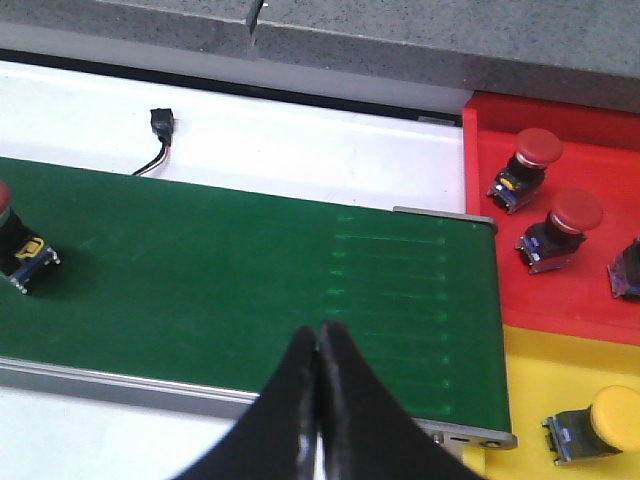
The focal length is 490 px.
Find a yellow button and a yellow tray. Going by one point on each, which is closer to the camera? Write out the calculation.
Yellow button: at (616, 404), depth ≈ 29.0 cm
Yellow tray: at (556, 372), depth ≈ 37.5 cm
Depths: 29.0 < 37.5
Closer: yellow button
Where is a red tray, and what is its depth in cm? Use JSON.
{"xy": [567, 300], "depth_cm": 40.9}
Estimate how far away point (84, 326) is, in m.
0.31
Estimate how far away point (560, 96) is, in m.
0.46
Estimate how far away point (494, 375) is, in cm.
30.6
